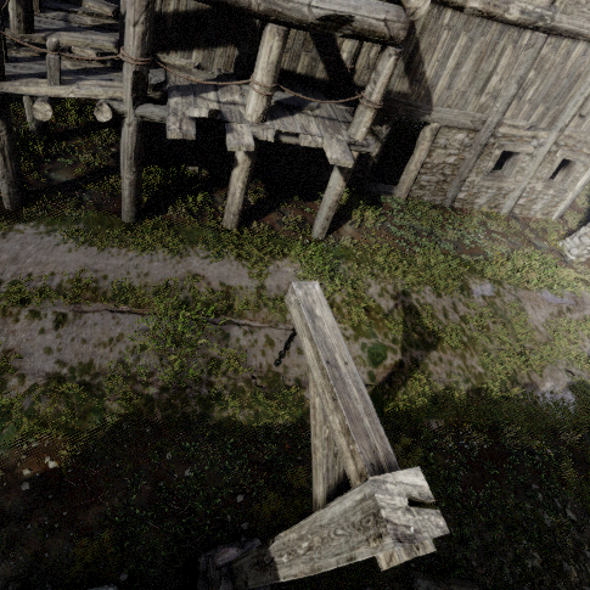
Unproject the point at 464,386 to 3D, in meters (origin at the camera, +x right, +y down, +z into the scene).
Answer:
(3.57, 1.95, 8.43)

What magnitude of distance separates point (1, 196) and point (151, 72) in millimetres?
4257

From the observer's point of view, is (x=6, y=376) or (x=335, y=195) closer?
(x=6, y=376)

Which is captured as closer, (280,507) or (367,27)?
(280,507)

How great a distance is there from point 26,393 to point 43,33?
756cm

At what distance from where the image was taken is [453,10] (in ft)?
30.3

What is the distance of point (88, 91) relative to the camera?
22.2 ft

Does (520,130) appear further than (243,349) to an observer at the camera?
Yes

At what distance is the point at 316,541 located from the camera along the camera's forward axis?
2267 mm

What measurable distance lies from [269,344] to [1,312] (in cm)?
474

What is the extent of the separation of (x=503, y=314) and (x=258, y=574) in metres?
9.22

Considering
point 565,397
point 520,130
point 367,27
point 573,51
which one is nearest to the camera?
point 367,27

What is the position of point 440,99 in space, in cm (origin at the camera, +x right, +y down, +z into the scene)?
(390, -526, 1068)

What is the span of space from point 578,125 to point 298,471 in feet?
43.2

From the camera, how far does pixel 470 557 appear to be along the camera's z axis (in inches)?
252

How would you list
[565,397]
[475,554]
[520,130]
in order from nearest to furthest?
1. [475,554]
2. [565,397]
3. [520,130]

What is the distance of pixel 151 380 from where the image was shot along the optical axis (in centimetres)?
647

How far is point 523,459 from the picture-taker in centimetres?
792

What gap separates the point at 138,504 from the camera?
550 centimetres

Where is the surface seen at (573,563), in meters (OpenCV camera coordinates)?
(4.78, 4.64, 6.90)

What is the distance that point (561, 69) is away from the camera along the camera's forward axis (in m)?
10.8

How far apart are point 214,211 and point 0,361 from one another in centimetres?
570

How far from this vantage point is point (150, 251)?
26.9 ft
